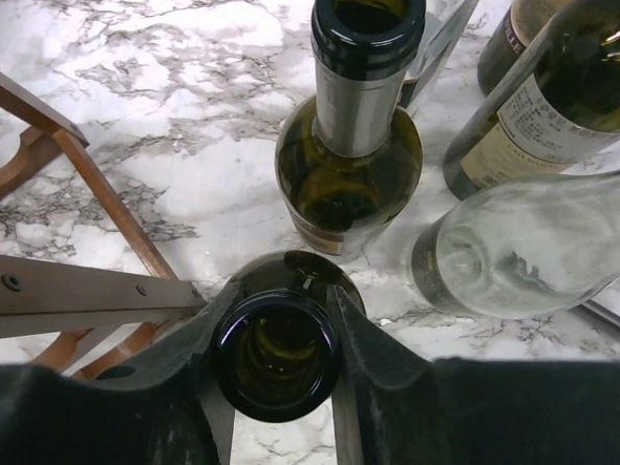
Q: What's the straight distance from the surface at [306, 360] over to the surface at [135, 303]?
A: about 15.3 cm
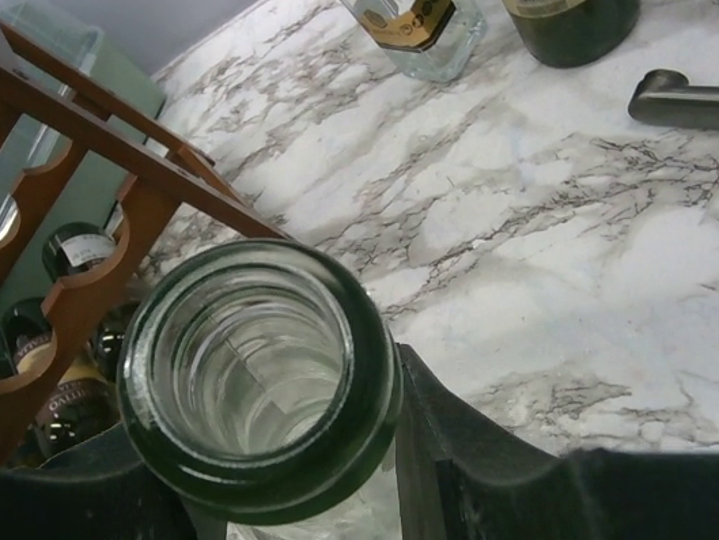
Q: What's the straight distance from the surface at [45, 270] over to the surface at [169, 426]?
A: about 62.2 cm
